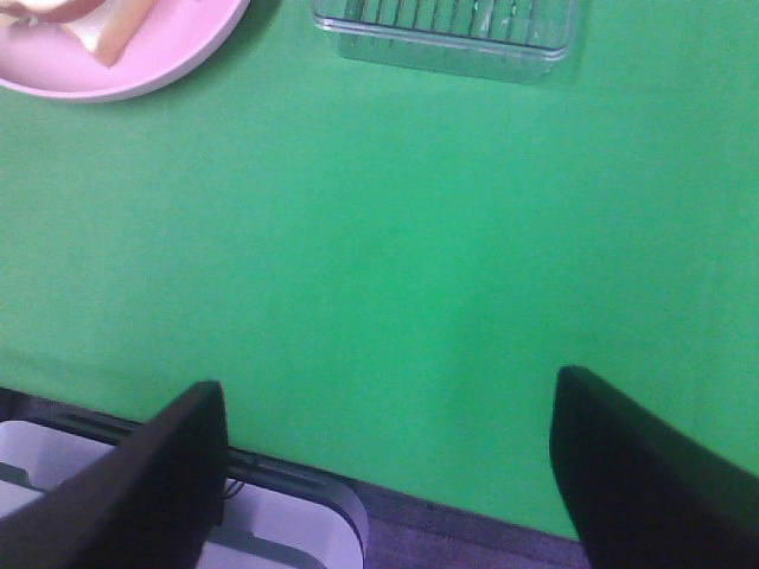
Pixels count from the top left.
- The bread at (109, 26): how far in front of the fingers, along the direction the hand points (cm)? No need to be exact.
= 27
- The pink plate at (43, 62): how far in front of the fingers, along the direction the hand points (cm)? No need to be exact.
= 27
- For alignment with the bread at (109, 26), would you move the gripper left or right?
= left
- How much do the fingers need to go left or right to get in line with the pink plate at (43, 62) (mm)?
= 190 to the left
